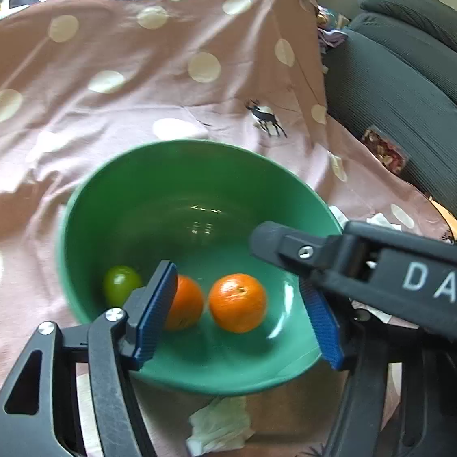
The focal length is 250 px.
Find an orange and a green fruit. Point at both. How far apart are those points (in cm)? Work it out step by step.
Orange: at (237, 297), depth ≈ 16.5 cm
Green fruit: at (122, 281), depth ≈ 15.5 cm
Gap across the image ≈ 8.2 cm
Depth gap = 16.5 − 15.5 = 1.0 cm
Distance = √(gap across the image² + depth gap²) = √(8.2² + 1.0²) = 8.3 cm
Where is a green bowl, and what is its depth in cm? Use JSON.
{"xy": [187, 202], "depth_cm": 23.8}
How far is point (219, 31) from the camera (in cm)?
44.1
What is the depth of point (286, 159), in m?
0.416
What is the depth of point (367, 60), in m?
0.579
